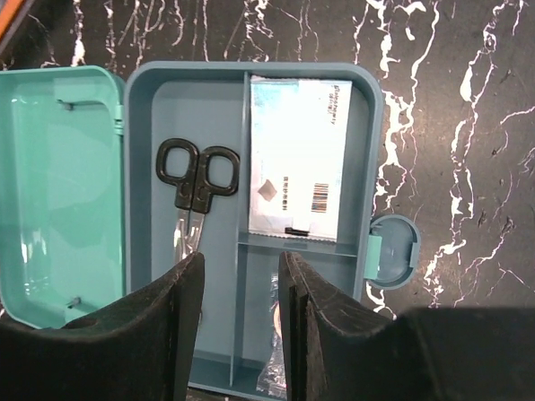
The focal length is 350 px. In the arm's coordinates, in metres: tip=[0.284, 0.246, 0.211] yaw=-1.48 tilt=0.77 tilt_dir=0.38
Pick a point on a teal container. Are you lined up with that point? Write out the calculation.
Teal container: at (83, 208)
Going straight down, the gripper lands at: (279, 224)
Offset right in the picture ≈ -0.172 m
Offset up in the picture ≈ 0.002 m
Picture right, in the arm's axes = (cos(yaw), sin(yaw)) = (cos(-1.48), sin(-1.48)) = (0.091, -0.996)
Picture up, in the arm's axes = (-sin(yaw), cos(yaw)) = (0.996, 0.091)
Move = offset right × picture right + offset up × picture up = -0.172 × (0.091, -0.996) + 0.002 × (0.996, 0.091) = (-0.014, 0.171) m
New position = tip + move = (0.284, 0.246) + (-0.014, 0.171) = (0.270, 0.417) m
Length of the move = √((-0.014)² + 0.171²) = 0.172 m
Lined up (within 0.02 m)? 0.172 ≥ 0.02, so no
